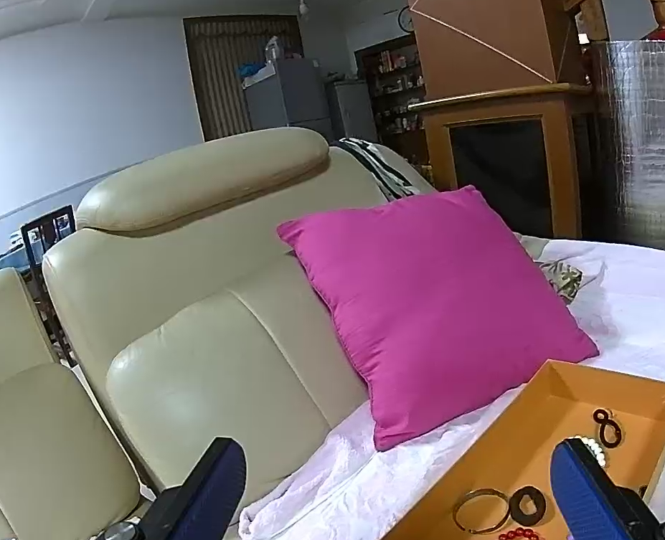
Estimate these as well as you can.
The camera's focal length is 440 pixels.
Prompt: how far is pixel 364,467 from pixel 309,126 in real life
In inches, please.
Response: Approximately 166.7 inches.

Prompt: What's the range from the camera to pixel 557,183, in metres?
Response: 0.974 metres, roughly.

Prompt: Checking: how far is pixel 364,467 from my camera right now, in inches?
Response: Somewhere near 21.0 inches.

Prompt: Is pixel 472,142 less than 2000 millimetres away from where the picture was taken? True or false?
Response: True

